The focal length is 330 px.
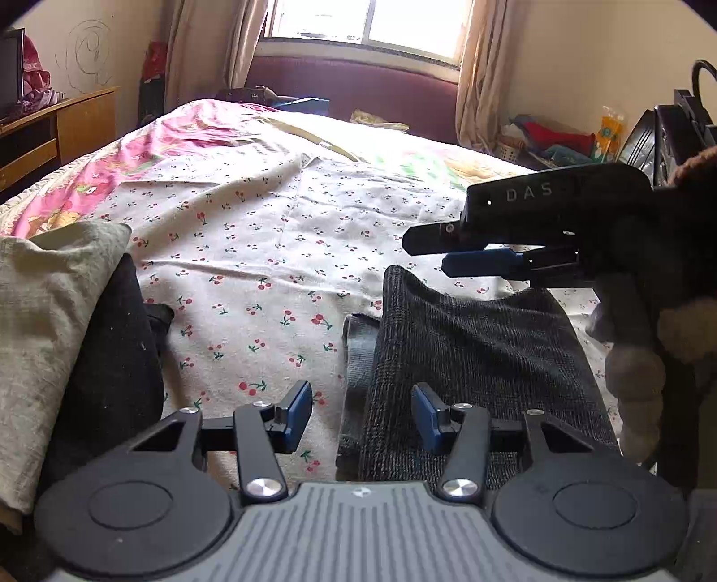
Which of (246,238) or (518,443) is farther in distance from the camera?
(246,238)

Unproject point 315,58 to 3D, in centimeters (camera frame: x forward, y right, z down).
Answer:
(165.3, -29.1, -159.2)

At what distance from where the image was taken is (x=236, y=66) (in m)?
1.510

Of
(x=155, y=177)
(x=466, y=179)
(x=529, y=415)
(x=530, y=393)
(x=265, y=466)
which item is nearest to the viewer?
(x=265, y=466)

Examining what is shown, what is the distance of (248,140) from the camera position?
2.153 ft

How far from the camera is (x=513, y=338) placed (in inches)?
10.09

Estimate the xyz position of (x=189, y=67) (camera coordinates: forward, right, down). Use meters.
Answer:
(1.486, -1.093, -1.549)

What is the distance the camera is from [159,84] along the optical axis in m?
1.511

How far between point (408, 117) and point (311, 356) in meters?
2.023

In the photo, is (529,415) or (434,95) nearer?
(529,415)

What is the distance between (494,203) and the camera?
0.127 metres

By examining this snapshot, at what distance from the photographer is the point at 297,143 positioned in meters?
0.676

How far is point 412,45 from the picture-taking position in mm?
1710

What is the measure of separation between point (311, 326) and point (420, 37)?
2371mm

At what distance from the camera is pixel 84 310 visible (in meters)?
0.155

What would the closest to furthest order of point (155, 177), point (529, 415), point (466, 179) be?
point (529, 415) → point (155, 177) → point (466, 179)

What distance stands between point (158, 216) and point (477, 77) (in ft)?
6.900

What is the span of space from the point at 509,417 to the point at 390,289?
5.07 inches

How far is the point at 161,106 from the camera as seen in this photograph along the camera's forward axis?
62.94 inches

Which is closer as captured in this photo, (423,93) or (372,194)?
(372,194)

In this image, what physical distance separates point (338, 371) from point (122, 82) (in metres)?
2.344

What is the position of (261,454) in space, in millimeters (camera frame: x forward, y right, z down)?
(73, -24, 35)

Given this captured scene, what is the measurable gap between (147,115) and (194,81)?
0.406 metres
